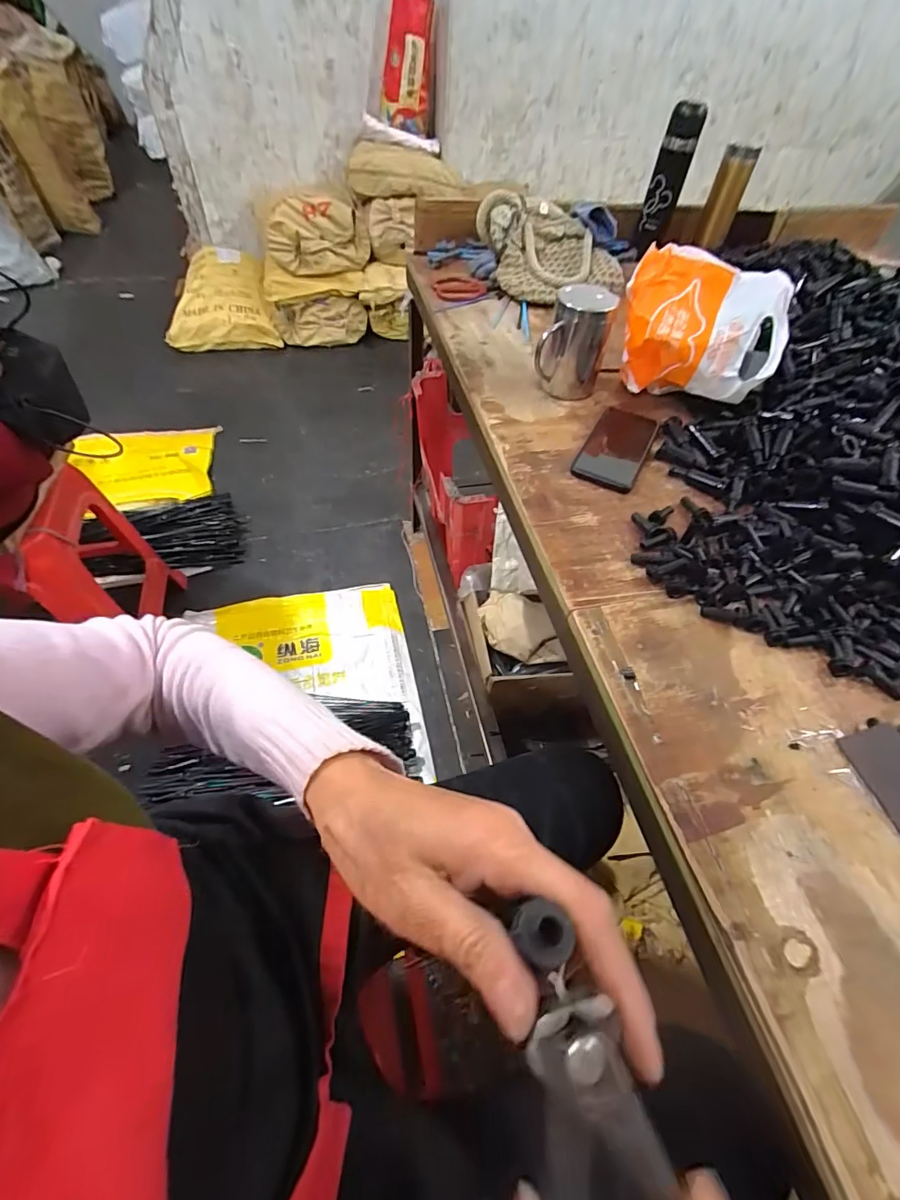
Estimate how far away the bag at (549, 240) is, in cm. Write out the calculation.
Endpoints: (475, 231), (623, 271)
Real size ≈ 27.3 cm
Apparent size = sqrt((623 - 475)^2 + (271 - 231)^2) = 153 px
Focal length ≈ 480 px
Distance from the camera = focal length * real size / apparent size = 480 * 27.3 / 153 = 85.6 cm
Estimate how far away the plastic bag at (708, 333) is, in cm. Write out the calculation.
Endpoints: (625, 324), (788, 324)
Real size ≈ 21.3 cm
Apparent size = 788 - 625 = 163 px
Distance from the camera = focal length * real size / apparent size = 480 * 21.3 / 163 = 62.7 cm
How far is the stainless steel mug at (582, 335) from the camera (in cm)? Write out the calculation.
Endpoints: (590, 283), (554, 398)
Real size ≈ 16.0 cm
Apparent size = sqrt((590 - 554)^2 + (398 - 283)^2) = 121 px
Distance from the camera = focal length * real size / apparent size = 480 * 16.0 / 121 = 63.5 cm
